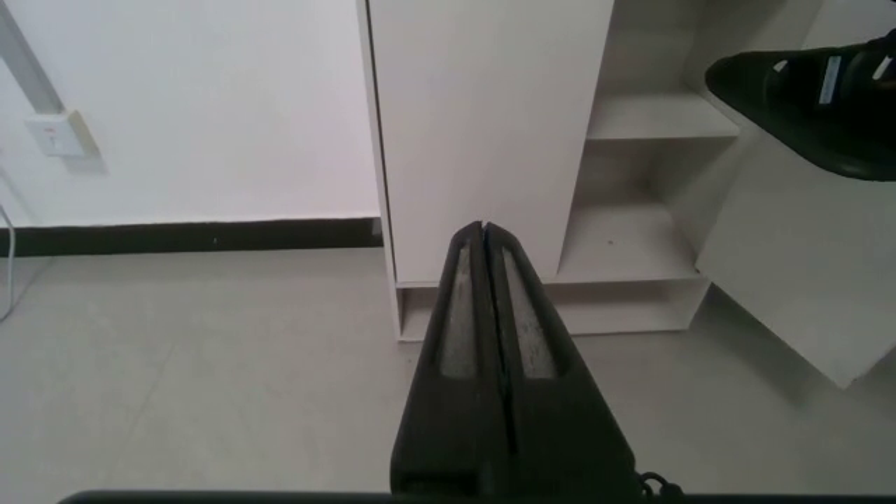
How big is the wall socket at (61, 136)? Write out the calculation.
Actual span ~ 5.3 cm
Edge pixels: (58, 115), (64, 155)
Apparent span = sqrt((64 - 58)**2 + (155 - 115)**2) = 40 px
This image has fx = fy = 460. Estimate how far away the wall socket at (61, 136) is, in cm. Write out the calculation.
Depth = focal length * actual span / apparent span = 460 * 5.3 / 40 = 61.0 cm
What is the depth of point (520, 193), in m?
0.467
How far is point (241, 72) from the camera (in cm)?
57.3
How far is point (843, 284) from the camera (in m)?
0.389
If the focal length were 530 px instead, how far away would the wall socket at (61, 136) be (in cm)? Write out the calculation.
Depth = focal length * actual span / apparent span = 530 * 5.3 / 40 = 70.2 cm
